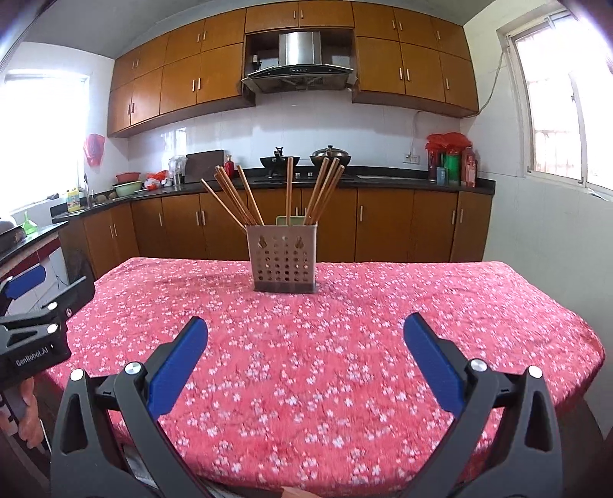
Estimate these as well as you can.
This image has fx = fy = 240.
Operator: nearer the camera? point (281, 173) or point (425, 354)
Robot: point (425, 354)
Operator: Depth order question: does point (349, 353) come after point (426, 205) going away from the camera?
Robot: no
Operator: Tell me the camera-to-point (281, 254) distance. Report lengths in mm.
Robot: 447mm
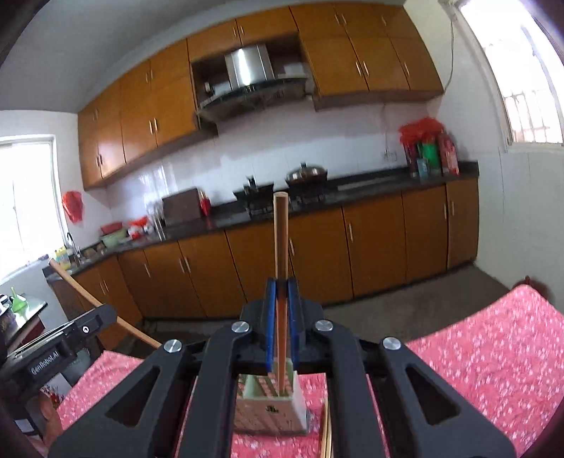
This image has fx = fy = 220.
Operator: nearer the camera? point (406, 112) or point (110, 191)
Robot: point (406, 112)
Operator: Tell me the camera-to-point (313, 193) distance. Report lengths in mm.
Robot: 1548mm
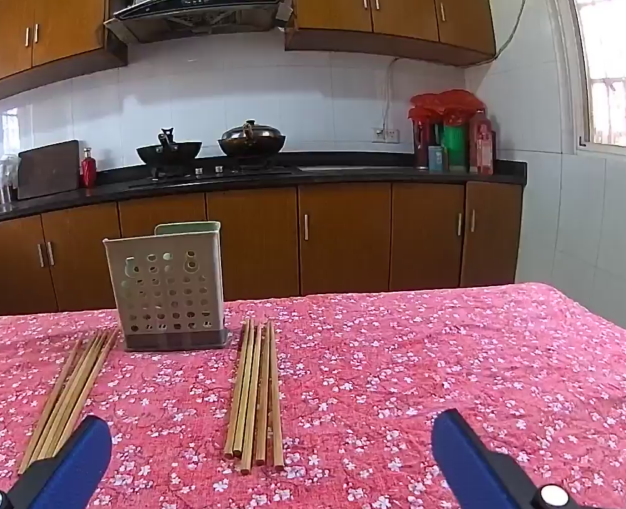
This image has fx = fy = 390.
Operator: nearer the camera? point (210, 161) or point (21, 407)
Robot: point (21, 407)
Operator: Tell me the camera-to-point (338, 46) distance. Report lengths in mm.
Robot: 1929mm
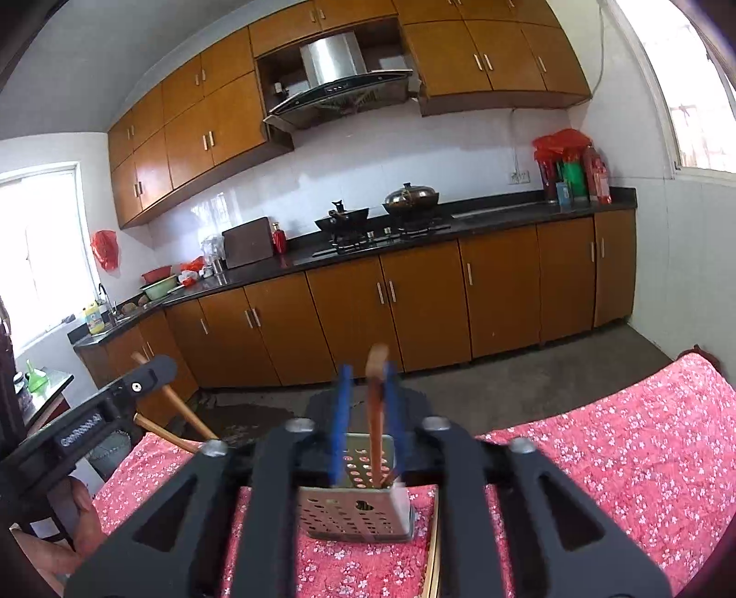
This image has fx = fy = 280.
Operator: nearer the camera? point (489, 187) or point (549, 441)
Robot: point (549, 441)
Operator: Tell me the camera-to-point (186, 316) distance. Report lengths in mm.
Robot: 1590mm
